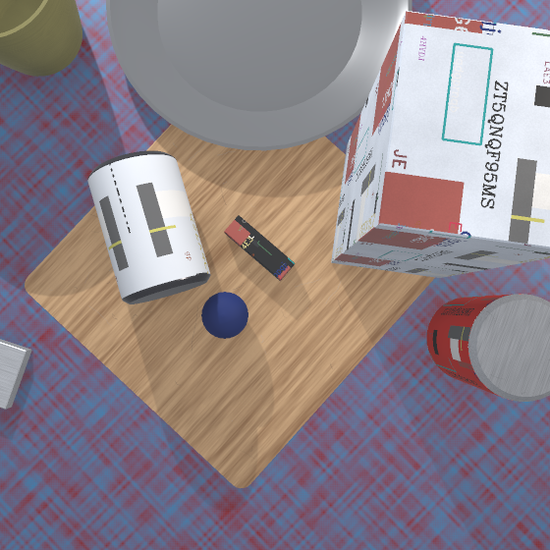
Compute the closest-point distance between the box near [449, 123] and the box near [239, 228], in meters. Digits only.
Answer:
0.033
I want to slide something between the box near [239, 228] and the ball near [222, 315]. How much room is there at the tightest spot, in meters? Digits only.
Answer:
0.034
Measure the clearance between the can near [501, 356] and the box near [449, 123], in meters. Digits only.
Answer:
0.022
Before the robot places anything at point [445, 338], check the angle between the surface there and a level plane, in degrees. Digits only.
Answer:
90
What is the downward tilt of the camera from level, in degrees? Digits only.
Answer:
86
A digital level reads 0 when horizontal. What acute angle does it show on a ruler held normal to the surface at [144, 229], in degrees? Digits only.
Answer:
85
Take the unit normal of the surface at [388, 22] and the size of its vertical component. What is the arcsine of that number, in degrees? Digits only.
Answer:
65
